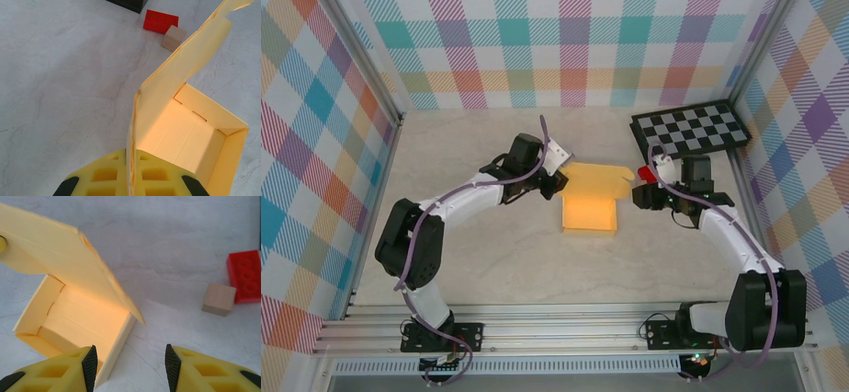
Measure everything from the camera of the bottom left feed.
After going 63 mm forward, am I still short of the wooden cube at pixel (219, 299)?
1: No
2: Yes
2
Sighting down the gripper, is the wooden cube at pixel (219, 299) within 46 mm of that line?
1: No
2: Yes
1
